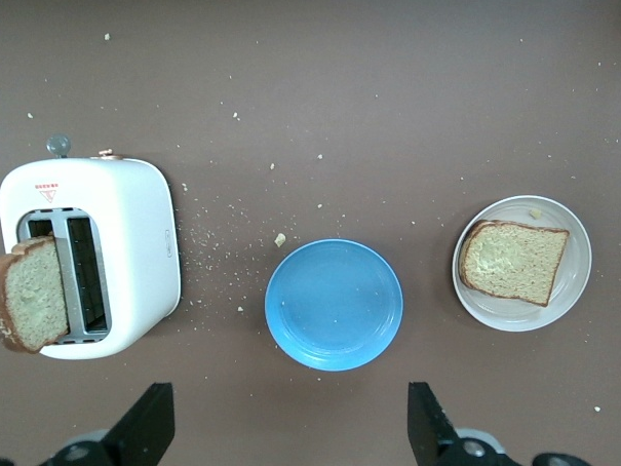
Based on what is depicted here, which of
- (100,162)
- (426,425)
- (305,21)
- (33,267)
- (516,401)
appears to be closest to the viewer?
(426,425)

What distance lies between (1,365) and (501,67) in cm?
86.1

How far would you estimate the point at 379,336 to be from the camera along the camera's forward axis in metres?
0.58

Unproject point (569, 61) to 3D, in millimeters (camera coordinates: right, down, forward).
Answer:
(351, -233, 533)

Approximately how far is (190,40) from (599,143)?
58.3cm

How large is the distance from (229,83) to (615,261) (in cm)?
61.1

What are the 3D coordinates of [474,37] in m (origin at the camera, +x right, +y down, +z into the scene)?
(0.221, -0.263, 0.533)

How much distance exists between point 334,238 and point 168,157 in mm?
261

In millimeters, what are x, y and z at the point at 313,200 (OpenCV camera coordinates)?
(4, -46, 570)

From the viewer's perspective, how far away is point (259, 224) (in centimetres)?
57.6

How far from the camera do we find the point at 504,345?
1.943ft

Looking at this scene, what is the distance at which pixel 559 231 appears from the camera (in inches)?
21.18

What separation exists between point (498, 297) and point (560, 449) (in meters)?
0.29

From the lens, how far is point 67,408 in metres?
0.63

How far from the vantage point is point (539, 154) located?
552mm

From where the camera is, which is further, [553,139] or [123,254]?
[553,139]

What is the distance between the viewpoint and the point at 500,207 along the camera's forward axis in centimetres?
55.5

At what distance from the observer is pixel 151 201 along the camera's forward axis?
1.640 ft

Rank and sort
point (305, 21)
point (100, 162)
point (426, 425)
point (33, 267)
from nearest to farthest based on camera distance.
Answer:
point (426, 425) → point (33, 267) → point (100, 162) → point (305, 21)

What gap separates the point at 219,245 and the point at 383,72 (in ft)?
1.10

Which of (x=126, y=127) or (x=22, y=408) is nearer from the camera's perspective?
(x=126, y=127)

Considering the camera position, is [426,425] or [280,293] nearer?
[426,425]

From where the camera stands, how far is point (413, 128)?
55.2 cm
